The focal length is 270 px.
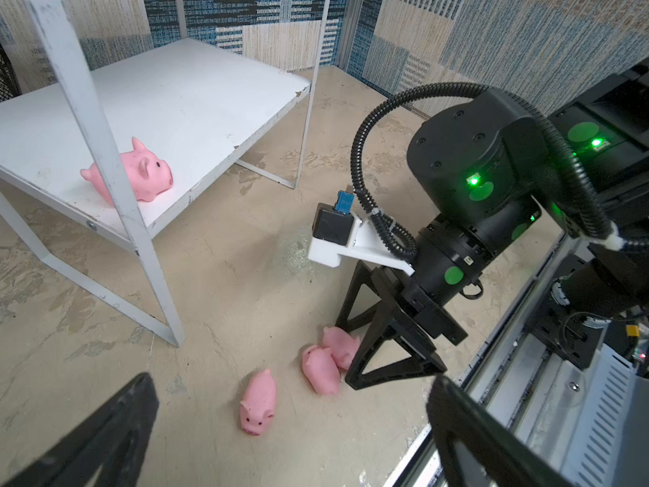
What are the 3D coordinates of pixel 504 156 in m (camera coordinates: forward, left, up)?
(0.181, -0.110, 0.051)

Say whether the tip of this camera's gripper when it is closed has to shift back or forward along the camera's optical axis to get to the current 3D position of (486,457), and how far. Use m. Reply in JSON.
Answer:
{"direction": "back", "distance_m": 0.017}

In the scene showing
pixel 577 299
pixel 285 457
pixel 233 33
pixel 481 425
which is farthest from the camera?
pixel 233 33

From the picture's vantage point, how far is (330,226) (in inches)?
9.00

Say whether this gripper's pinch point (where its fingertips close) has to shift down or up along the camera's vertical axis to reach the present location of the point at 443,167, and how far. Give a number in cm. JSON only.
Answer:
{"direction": "up", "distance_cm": 9.5}

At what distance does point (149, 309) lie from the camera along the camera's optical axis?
29.0cm

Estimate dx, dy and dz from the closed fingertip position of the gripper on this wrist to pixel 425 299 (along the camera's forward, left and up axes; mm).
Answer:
(123, -87, 8)

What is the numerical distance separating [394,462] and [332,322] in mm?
132

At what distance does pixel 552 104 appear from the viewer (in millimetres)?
601

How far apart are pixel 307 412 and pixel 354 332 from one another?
0.097m

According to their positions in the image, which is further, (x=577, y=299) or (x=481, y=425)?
(x=577, y=299)

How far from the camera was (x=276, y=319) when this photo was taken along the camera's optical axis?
0.319 metres

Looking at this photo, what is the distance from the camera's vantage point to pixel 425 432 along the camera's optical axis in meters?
0.289

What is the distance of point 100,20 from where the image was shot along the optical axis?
0.436m

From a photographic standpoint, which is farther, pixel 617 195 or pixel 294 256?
pixel 294 256

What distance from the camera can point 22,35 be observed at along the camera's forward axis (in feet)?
1.245

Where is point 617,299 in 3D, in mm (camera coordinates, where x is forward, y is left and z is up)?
(371, -348, -62)

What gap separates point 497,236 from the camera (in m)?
0.232

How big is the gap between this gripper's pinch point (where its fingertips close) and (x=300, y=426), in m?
0.204

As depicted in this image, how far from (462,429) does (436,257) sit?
0.165 metres

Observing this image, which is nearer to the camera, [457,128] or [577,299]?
[457,128]

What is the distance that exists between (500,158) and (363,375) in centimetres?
18.8

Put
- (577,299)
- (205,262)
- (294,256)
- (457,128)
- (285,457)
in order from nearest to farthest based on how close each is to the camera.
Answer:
1. (457,128)
2. (285,457)
3. (205,262)
4. (294,256)
5. (577,299)

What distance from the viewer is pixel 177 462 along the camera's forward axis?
0.738 feet

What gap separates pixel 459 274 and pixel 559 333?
0.860 feet

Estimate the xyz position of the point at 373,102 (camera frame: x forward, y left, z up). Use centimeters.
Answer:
(74.1, -12.7, 35.7)

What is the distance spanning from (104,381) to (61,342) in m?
0.064
